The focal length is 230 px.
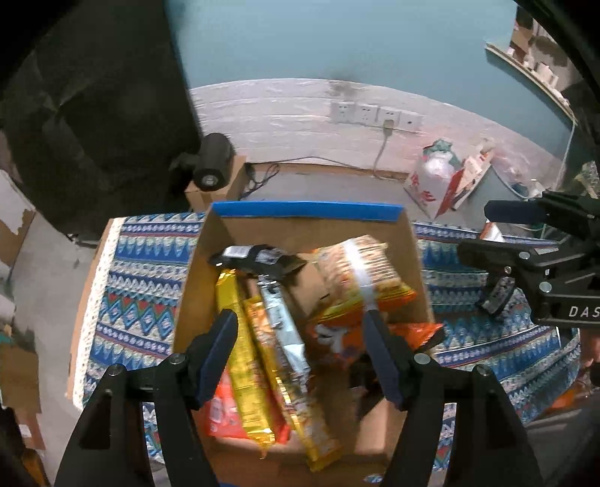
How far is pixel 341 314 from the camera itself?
0.562ft

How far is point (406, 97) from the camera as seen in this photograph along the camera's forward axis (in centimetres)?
59.5

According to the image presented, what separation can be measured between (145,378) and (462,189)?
106.4 centimetres

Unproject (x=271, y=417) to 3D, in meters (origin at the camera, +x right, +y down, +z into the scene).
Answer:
(-0.027, 0.167, 0.188)

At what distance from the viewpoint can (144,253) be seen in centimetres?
34.5

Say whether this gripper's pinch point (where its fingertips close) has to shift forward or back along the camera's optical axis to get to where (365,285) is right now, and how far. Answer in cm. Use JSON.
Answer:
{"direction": "forward", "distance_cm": 3.6}

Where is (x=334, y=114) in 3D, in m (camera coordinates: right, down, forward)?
(0.127, -0.491, 0.703)

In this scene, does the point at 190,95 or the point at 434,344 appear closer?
the point at 434,344

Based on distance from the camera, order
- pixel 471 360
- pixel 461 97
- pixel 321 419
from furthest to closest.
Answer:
pixel 461 97
pixel 471 360
pixel 321 419

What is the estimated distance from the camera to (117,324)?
0.926 feet

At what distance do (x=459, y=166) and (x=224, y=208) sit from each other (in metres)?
0.81

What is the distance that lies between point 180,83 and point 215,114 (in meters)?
0.20

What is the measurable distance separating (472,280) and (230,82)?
2.848ft

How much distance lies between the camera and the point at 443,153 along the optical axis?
660mm

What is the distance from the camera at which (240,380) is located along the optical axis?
0.20 metres

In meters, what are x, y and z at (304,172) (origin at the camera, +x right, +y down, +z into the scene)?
(0.026, -0.339, 0.938)

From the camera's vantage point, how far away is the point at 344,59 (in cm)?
51.3

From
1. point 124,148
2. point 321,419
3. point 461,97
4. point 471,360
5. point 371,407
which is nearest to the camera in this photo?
point 371,407

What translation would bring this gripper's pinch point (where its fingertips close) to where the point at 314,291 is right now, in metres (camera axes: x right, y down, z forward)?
(0.021, 0.018, 0.181)

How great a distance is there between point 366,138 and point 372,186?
209 millimetres

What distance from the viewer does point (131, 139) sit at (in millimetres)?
418

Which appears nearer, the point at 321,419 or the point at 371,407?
the point at 371,407

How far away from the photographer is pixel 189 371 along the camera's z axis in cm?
6.7

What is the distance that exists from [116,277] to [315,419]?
15.46 inches

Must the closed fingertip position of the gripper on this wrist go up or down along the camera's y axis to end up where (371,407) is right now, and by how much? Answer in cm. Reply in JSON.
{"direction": "down", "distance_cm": 8.8}

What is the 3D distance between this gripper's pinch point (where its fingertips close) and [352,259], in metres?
0.07

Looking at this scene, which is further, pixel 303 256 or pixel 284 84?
pixel 284 84
